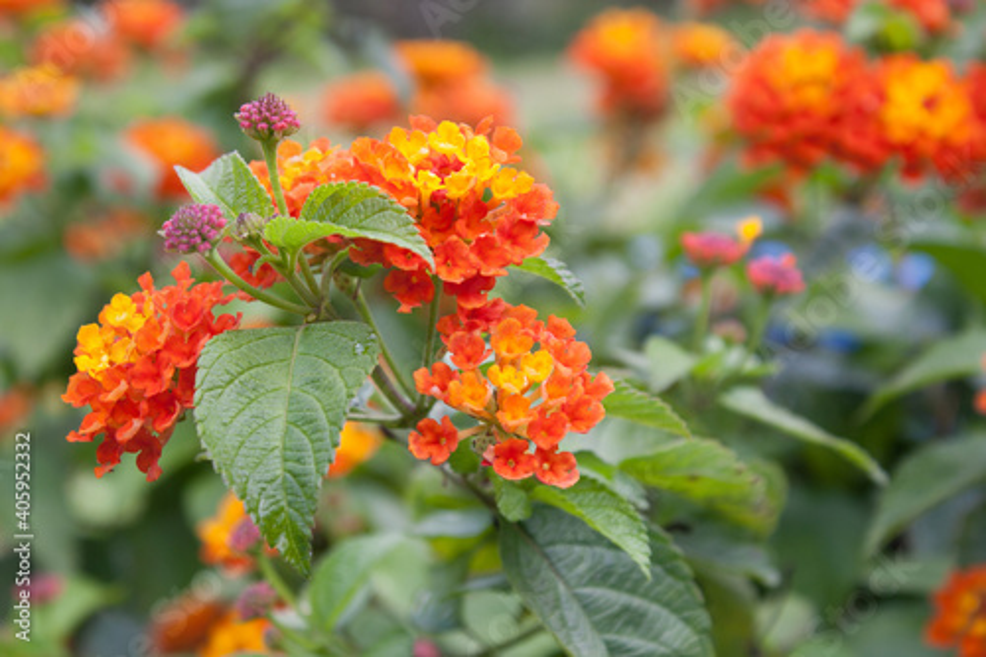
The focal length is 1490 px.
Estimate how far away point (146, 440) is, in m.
0.248
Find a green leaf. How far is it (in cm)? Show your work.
Position in the image: (281, 419)
Opposite edges: (267, 541), (296, 326)
Size in pixels = √((296 − 267)² + (541 − 326)²) = 217 px
Physical size ≈ 3.5 cm
Distance = focal length × physical size / size in pixels = 1490 × 3.5 / 217 = 24.0 cm
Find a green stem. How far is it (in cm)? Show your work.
Position in the image: (383, 344)
Opposite edges: (357, 292), (413, 407)
Size in pixels = √((413 − 357)² + (407 − 292)²) = 128 px
Physical size ≈ 2.2 cm
Distance = focal length × physical size / size in pixels = 1490 × 2.2 / 128 = 25.6 cm
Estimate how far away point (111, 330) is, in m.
0.249
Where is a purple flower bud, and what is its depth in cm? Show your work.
Position in the image: (194, 229)
Opposite edges: (164, 241), (223, 218)
Size in pixels = √((223 − 164)² + (241 − 218)²) = 63 px
Physical size ≈ 1.0 cm
Distance = focal length × physical size / size in pixels = 1490 × 1.0 / 63 = 23.7 cm
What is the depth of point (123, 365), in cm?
24.6
